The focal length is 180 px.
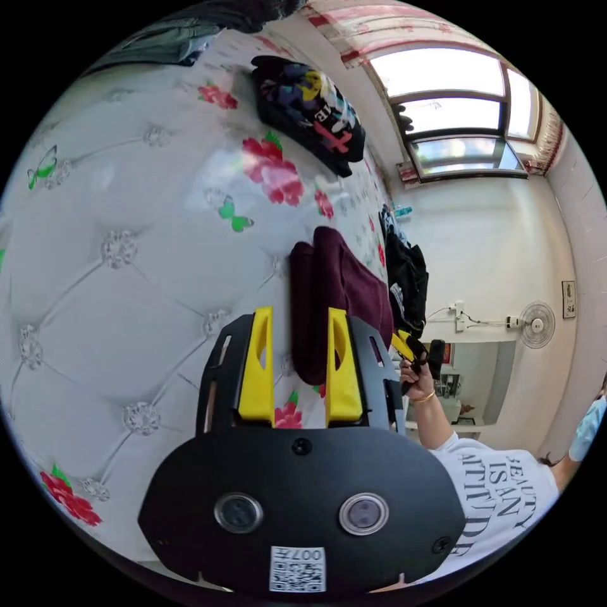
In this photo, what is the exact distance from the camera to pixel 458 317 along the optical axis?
1441mm

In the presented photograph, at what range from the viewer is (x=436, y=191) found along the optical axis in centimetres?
137.7

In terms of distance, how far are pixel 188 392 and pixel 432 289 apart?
2096 millimetres

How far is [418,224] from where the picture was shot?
1.595 m

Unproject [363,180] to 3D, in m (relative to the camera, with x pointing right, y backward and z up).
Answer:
(0.300, -0.748, 0.654)

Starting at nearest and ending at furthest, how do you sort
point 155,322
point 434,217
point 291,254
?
1. point 155,322
2. point 291,254
3. point 434,217

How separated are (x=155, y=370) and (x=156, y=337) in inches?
1.05

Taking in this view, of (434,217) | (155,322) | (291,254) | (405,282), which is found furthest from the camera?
(434,217)

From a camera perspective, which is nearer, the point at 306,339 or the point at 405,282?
the point at 306,339

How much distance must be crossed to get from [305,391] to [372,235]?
0.682 m

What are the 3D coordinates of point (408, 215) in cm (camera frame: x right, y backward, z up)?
(115.0, -164.3, 103.2)

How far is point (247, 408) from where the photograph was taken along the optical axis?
62mm

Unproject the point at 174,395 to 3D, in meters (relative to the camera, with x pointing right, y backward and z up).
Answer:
(-0.114, -0.120, -0.076)

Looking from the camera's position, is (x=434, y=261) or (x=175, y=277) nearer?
(x=175, y=277)

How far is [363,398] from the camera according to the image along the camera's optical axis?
67mm

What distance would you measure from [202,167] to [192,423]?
0.266 meters

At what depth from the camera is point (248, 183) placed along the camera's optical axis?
0.649ft

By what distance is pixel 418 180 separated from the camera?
127.3cm

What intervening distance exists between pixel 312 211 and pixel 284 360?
27.8cm

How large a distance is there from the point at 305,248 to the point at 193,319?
7.28 inches

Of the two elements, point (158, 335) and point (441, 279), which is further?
point (441, 279)

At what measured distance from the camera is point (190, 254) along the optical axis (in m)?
0.142

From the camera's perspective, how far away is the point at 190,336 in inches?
5.52
